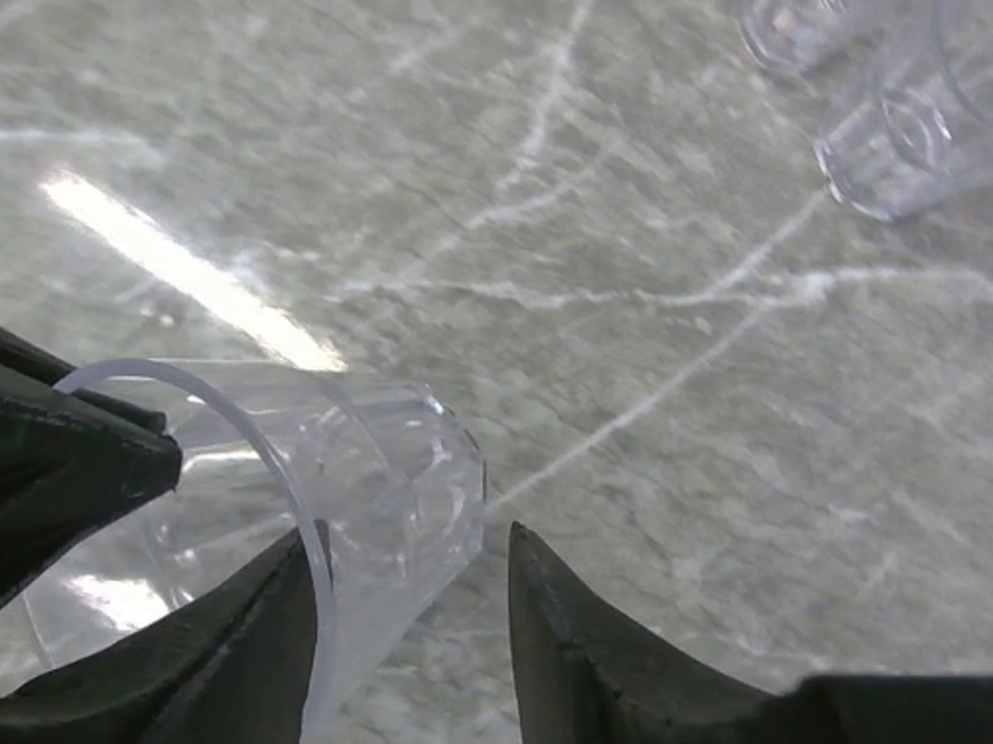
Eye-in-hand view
Question: Identify whether the short faceted tumbler located at (948,115) is left or right of the gripper in the image.
[A] left [B] right
Answer: [B]

Question: I'd like the distance from the camera to the short faceted tumbler located at (948,115).
[A] 35.7 cm [B] 60.9 cm [C] 12.2 cm [D] 20.9 cm
Answer: [A]

